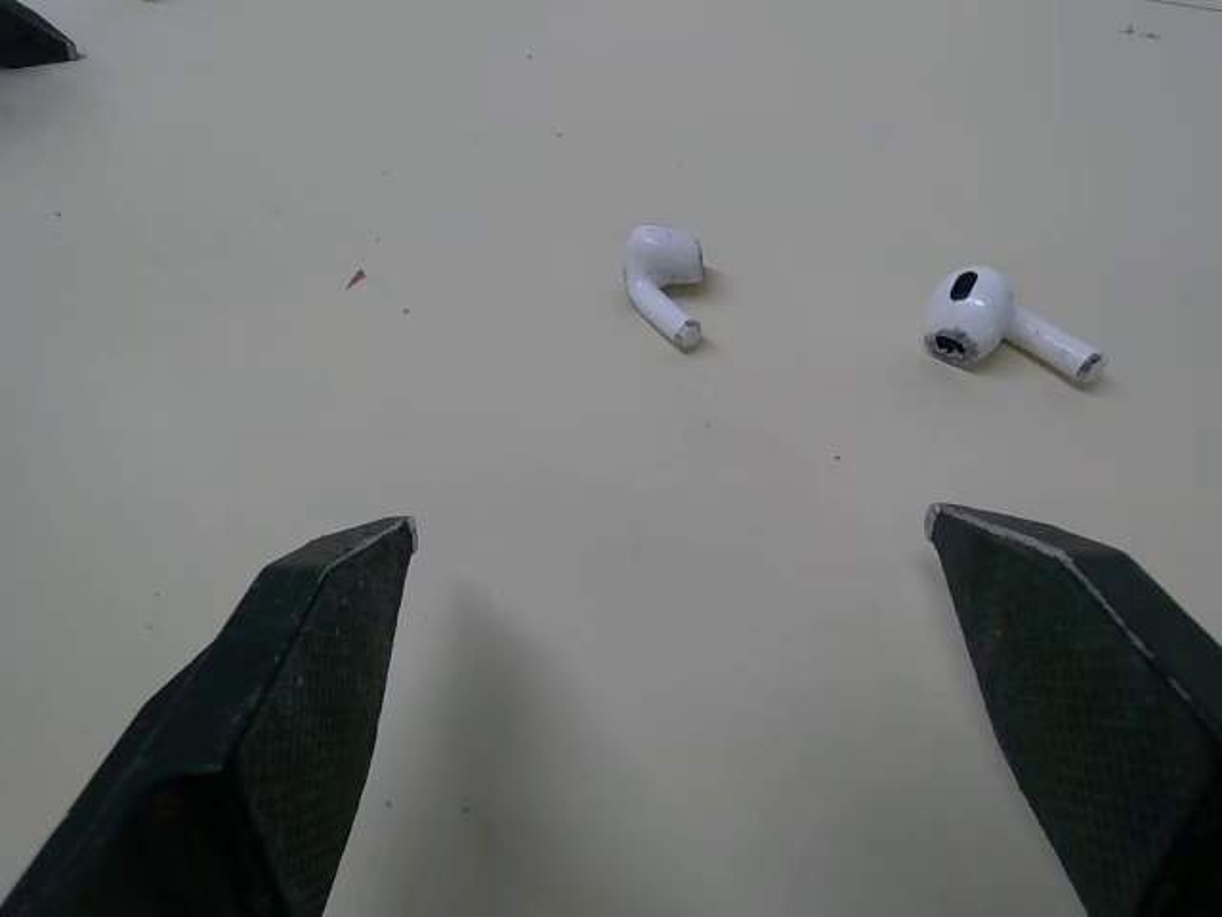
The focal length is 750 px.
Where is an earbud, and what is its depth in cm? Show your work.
Location: (663, 256)
Opposite edges: (664, 228), (664, 335)
Apparent size = 335 - 228 = 107 px
Physical size ≈ 2.3 cm
Depth = focal length × physical size / apparent size = 750 × 2.3 / 107 = 16.1 cm
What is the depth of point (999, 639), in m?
0.084
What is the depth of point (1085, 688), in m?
0.069
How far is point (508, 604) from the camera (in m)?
0.116
